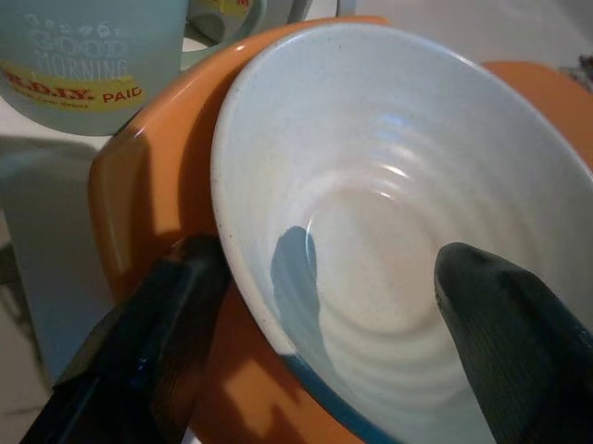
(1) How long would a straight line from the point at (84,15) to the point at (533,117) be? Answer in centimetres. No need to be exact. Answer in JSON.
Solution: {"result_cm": 17}
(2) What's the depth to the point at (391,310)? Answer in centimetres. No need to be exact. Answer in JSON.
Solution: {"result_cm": 16}
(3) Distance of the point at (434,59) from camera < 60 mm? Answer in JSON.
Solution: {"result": false}
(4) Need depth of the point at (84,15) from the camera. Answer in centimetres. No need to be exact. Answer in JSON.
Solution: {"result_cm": 12}
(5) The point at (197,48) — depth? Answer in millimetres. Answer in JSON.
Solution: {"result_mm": 210}
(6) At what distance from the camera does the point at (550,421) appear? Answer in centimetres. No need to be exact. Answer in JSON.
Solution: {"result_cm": 6}
